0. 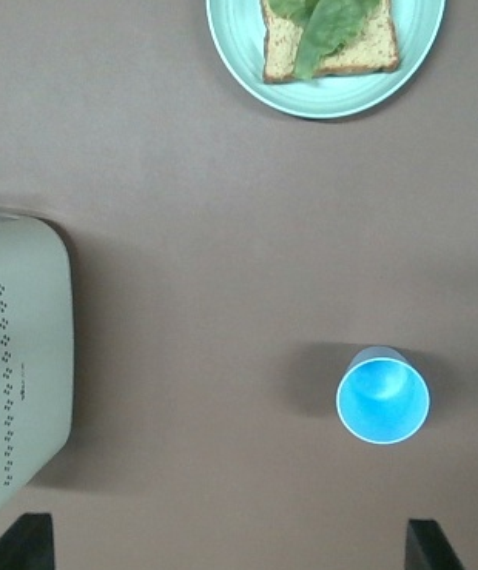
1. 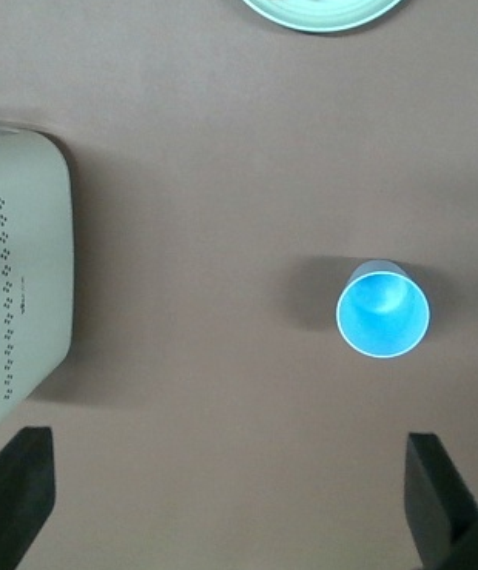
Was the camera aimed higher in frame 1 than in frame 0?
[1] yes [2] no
2
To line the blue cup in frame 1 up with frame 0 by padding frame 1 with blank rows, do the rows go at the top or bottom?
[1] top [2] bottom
1
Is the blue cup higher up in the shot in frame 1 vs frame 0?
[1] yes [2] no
1
